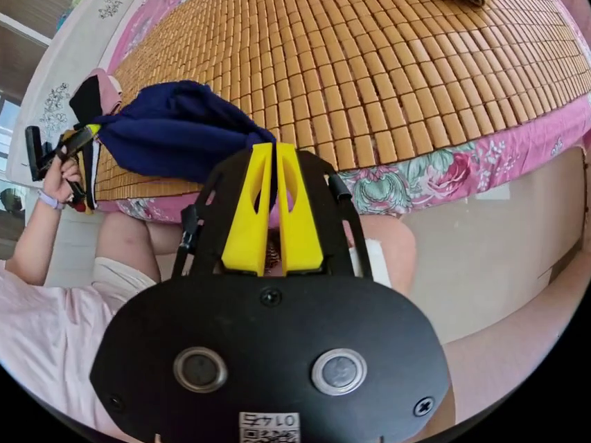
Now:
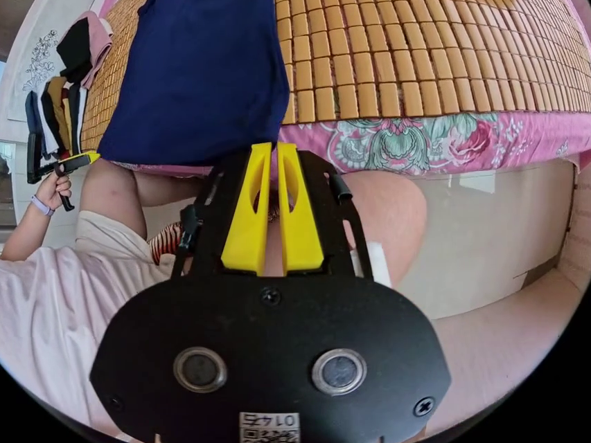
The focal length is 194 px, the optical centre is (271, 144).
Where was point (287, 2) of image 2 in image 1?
[271, 69]
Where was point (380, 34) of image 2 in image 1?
[353, 90]
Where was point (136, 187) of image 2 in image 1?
[149, 237]
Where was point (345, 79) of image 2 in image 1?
[324, 137]
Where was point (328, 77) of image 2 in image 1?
[309, 137]
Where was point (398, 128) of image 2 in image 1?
[375, 175]
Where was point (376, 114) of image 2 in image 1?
[353, 166]
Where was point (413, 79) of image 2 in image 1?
[385, 128]
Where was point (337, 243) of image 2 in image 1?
on the gripper
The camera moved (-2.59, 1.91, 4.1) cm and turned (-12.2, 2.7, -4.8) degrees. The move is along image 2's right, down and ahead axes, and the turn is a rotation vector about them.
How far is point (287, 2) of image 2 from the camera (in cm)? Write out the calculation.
In image 1: (271, 69)
Lens distortion: too large to triangulate
Estimated depth ~ 26.0 cm
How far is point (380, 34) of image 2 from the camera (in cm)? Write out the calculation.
In image 1: (353, 90)
Lens distortion: too large to triangulate
Estimated depth ~ 20.1 cm
